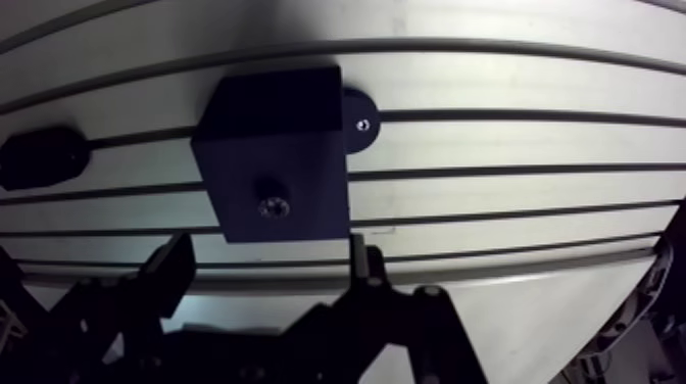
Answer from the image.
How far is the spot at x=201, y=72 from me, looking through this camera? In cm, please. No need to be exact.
about 23 centimetres
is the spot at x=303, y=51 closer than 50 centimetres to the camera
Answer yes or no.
yes
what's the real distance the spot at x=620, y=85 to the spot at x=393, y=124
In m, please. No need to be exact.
about 0.18 metres
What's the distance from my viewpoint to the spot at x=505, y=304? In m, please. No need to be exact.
about 0.40 metres
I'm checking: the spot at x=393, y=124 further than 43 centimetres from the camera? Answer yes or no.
no
